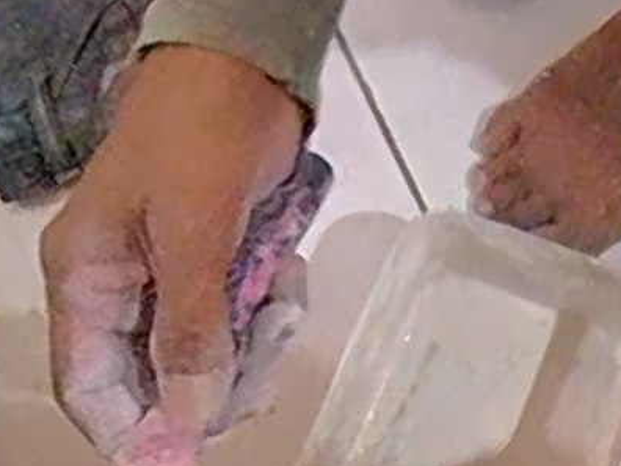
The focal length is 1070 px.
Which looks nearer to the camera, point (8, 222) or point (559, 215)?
point (559, 215)

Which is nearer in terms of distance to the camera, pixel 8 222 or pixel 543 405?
pixel 543 405

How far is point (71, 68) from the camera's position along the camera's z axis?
628 millimetres

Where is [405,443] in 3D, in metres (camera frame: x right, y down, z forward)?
(0.050, 0.111, 0.554)

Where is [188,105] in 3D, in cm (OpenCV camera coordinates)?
(-3.7, -3.8, 33.5)

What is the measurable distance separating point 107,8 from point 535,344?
1.005 ft

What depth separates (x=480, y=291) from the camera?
22.21 inches

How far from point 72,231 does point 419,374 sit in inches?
10.59

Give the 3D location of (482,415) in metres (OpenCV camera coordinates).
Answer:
(0.090, 0.096, 0.553)

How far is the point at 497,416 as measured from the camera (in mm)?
551

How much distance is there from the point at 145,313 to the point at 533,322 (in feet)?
0.866

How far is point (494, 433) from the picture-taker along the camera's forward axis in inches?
21.60

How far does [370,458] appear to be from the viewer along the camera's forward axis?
1.816ft

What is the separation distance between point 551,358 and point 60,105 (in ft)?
1.009

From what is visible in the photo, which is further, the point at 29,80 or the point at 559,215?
the point at 29,80

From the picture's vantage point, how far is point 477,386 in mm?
557

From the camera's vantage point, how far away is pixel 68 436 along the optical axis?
574 mm

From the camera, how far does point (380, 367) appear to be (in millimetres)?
563

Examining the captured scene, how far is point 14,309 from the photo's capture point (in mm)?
606

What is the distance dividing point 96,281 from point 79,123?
305 mm

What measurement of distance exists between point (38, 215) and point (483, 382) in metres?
0.266
